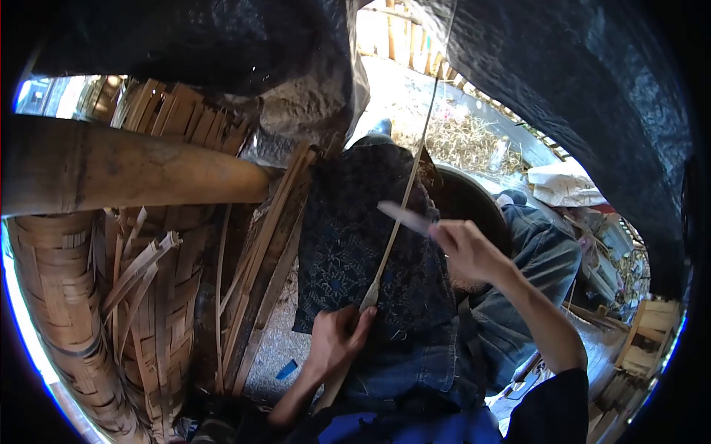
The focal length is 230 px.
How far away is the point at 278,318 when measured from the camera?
48.5cm

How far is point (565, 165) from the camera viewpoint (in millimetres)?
676

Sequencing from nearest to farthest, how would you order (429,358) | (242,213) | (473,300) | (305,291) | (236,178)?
(429,358)
(236,178)
(305,291)
(473,300)
(242,213)

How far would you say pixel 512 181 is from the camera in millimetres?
915

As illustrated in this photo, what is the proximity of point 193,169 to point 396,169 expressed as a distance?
31.4cm

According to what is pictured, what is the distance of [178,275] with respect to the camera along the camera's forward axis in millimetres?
337

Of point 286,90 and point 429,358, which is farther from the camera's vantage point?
point 286,90

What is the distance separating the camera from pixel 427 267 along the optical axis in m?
0.34

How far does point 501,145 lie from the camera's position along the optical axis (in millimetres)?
900

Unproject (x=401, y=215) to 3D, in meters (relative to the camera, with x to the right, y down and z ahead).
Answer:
(0.078, 0.004, 0.346)

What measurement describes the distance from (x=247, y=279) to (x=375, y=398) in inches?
14.96

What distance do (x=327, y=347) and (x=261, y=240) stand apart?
28.3cm

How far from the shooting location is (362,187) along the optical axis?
1.164ft

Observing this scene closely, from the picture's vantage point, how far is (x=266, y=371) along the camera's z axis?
49.0 cm

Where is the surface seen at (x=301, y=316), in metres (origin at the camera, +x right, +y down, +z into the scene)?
(-0.084, 0.175, 0.349)

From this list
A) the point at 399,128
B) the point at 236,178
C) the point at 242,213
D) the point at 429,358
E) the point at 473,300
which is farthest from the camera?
the point at 399,128

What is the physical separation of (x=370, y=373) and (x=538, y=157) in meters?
1.21

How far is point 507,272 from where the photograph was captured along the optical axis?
9.87 inches

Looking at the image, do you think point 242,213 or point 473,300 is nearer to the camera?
point 473,300

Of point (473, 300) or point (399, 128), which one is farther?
point (399, 128)

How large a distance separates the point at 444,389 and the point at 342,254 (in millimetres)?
255

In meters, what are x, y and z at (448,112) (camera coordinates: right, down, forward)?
(0.455, -0.469, 0.915)

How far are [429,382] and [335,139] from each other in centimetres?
44.4
